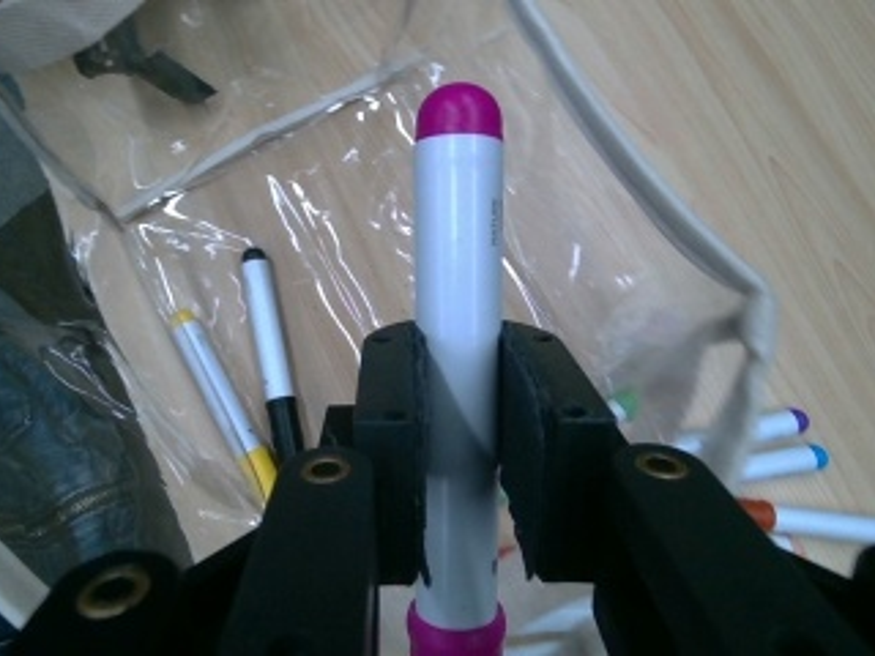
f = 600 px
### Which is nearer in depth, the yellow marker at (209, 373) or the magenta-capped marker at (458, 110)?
the magenta-capped marker

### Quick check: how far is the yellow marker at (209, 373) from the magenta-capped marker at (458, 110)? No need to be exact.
0.26 m

